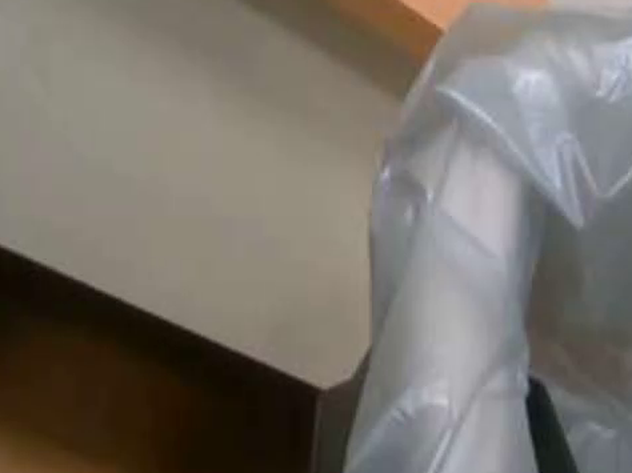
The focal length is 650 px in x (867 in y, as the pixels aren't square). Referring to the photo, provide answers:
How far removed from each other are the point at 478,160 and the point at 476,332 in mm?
31

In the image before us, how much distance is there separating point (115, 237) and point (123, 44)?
74 mm

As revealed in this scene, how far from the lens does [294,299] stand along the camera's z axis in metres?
0.331

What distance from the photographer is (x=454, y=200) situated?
0.128 m

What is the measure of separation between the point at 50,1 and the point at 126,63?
0.105 ft

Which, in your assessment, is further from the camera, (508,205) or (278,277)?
(278,277)

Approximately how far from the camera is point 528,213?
0.131 metres

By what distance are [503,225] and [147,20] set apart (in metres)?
0.191

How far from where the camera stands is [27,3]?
271mm

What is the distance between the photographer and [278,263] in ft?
1.058

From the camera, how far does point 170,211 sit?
0.311 meters

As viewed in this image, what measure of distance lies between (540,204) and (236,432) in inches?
19.53

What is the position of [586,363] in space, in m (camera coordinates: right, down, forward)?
(0.073, 0.026, 0.168)

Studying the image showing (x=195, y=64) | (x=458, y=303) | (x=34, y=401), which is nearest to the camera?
(x=458, y=303)

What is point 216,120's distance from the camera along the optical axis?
29.1cm

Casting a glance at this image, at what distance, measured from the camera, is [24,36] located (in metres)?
0.277

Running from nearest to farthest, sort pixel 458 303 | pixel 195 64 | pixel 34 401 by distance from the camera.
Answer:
1. pixel 458 303
2. pixel 195 64
3. pixel 34 401

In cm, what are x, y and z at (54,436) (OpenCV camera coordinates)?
(-19.8, 11.5, 50.0)

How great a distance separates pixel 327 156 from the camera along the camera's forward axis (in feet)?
0.974

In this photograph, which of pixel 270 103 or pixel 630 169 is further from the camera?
pixel 270 103

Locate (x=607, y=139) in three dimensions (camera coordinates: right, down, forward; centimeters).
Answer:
(6.3, -1.6, 13.7)

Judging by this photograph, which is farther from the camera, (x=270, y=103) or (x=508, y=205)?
(x=270, y=103)
